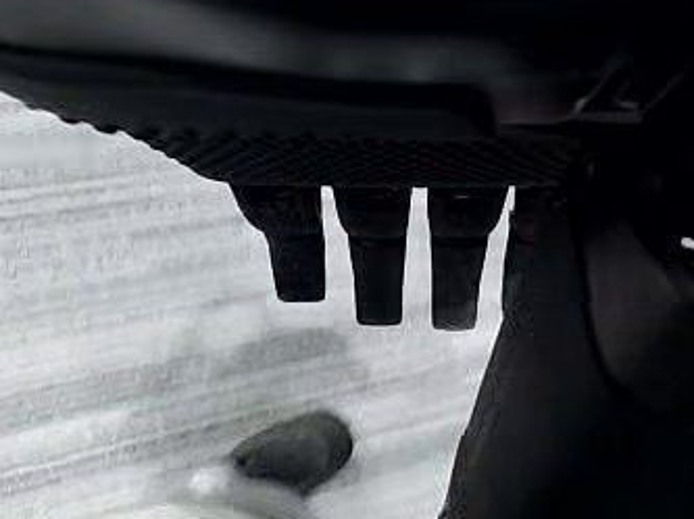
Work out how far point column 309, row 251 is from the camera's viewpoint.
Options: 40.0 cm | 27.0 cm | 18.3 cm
18.3 cm
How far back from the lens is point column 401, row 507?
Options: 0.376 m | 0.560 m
0.560 m
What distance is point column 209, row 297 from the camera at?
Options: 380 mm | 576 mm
576 mm
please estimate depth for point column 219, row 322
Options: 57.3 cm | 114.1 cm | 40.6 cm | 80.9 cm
57.3 cm
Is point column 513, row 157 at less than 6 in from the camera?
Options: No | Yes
Yes
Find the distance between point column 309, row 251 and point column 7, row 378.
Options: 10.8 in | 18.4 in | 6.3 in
18.4 in
